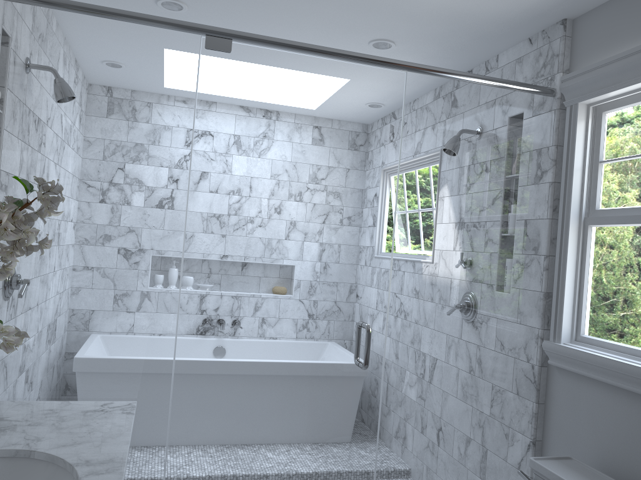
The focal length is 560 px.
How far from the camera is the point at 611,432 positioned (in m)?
2.06

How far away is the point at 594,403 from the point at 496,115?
4.74m

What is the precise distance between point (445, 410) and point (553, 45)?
3.44 meters

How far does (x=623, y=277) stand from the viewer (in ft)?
42.1

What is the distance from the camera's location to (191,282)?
6.07 m

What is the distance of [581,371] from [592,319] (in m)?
12.2

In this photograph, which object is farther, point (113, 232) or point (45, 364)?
point (113, 232)

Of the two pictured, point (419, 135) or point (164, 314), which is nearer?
point (164, 314)

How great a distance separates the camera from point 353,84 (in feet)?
22.2

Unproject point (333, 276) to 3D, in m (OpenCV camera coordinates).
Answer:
(0.16, 0.43, 6.49)

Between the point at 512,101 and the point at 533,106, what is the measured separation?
24 centimetres

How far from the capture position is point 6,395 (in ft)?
14.1

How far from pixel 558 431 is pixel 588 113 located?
135 cm

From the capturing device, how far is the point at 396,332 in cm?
569

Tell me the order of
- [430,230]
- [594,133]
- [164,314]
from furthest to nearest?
1. [430,230]
2. [164,314]
3. [594,133]

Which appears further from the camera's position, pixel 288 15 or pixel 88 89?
pixel 88 89

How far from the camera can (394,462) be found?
5.03m

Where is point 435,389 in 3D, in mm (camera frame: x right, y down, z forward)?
(1056, 1372, 5101)

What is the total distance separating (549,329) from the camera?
2.43 m

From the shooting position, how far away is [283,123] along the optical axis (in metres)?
7.19

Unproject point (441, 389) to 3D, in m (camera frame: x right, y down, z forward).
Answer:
(1.10, 1.36, 5.06)

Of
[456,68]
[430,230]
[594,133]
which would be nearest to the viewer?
[594,133]

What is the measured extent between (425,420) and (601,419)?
3089 mm
